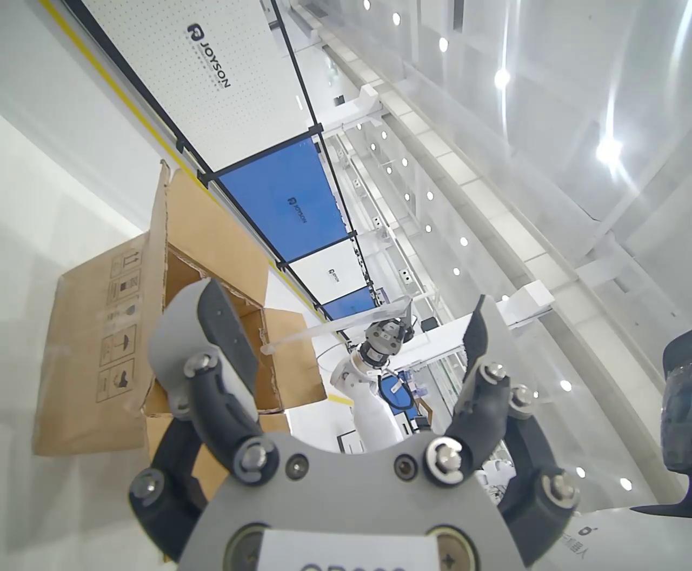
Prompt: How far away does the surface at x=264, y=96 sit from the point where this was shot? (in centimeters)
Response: 188.6 centimeters

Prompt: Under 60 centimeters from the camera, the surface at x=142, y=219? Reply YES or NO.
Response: NO

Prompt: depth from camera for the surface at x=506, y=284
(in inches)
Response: 297.6 inches

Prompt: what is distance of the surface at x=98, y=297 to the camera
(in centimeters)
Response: 31.4 centimeters

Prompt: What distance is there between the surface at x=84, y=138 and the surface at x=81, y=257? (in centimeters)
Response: 136.9 centimeters

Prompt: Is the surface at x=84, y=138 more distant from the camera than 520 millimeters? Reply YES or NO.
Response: YES

